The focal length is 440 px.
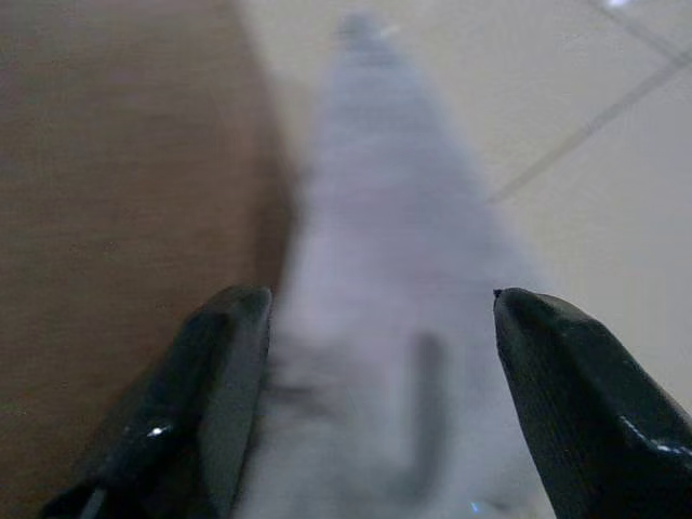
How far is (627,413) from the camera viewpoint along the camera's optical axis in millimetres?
60

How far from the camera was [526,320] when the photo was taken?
0.089 m

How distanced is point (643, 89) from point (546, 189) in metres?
0.201

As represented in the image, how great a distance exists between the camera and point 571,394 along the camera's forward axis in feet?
0.225

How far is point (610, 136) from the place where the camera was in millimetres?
544

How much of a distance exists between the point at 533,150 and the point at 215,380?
0.554 metres

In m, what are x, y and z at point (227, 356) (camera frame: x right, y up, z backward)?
(-0.020, -0.016, -0.072)

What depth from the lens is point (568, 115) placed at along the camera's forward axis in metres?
0.558

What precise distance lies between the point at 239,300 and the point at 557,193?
1.681 feet

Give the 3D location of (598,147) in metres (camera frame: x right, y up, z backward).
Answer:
(0.303, 0.135, -0.540)

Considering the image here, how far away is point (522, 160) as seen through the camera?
535mm

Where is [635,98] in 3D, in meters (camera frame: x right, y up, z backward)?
(0.360, 0.201, -0.559)

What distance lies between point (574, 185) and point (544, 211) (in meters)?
0.056

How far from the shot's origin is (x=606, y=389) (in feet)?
0.208

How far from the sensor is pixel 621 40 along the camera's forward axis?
58.9cm

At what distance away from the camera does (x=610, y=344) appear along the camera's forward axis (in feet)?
0.236

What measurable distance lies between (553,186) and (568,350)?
19.81 inches
